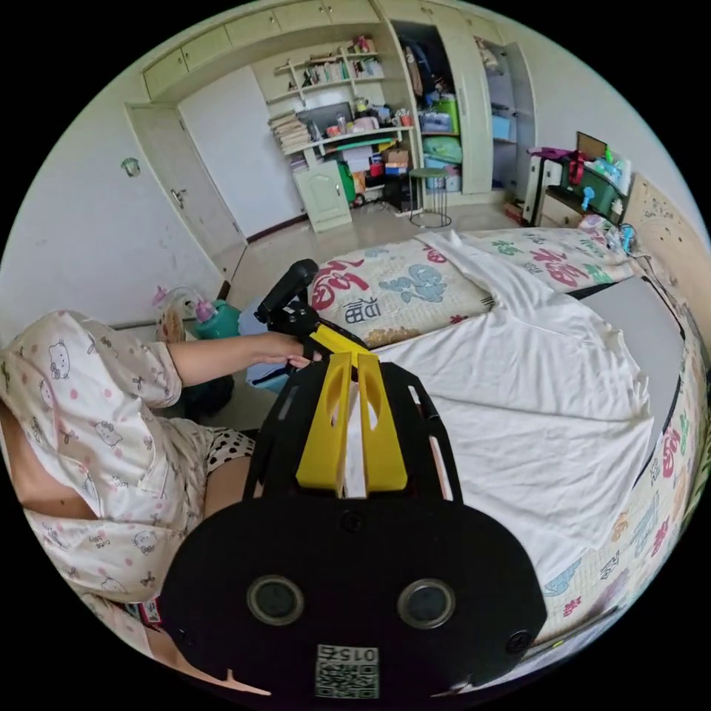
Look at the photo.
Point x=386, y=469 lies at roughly 0.064 m from the camera.
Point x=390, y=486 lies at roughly 0.059 m from the camera.
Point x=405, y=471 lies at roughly 0.063 m from the camera.
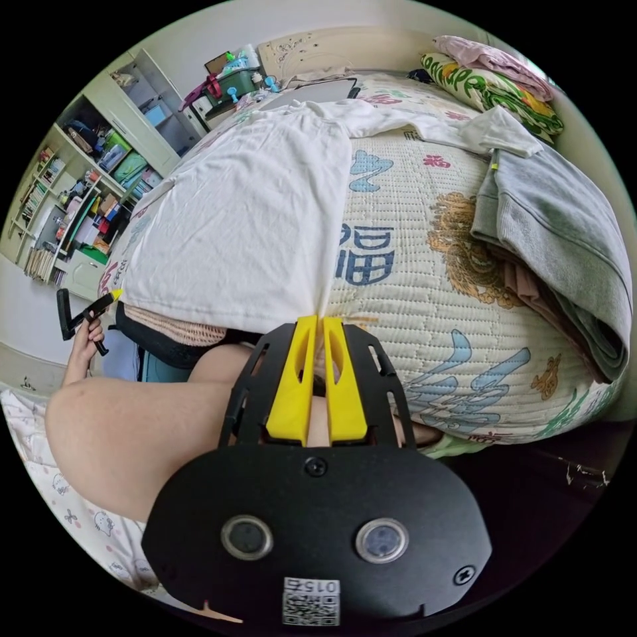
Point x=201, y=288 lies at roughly 0.409 m from the camera.
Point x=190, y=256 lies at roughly 0.460 m from the camera.
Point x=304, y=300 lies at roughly 0.346 m from the camera.
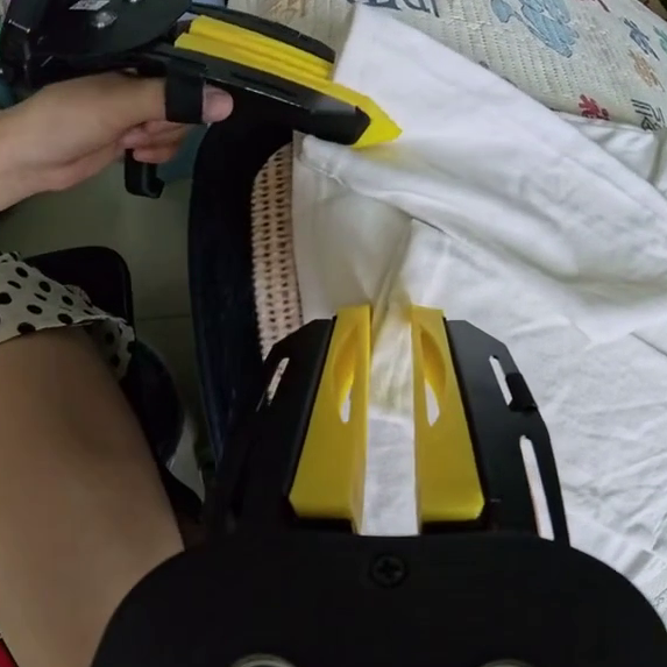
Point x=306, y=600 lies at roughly 0.044 m from the camera.
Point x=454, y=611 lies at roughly 0.038 m from the camera.
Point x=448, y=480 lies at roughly 0.064 m from the camera.
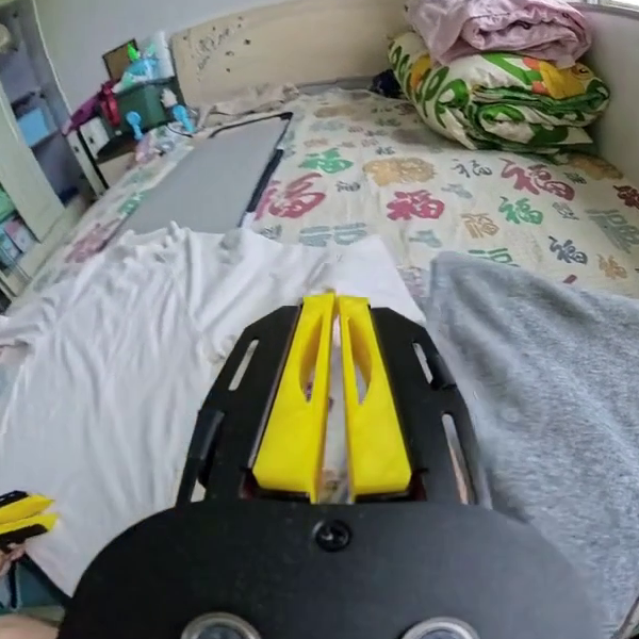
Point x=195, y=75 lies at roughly 2.796 m from the camera.
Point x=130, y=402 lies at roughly 0.682 m from the camera.
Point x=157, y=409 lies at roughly 0.658 m from the camera.
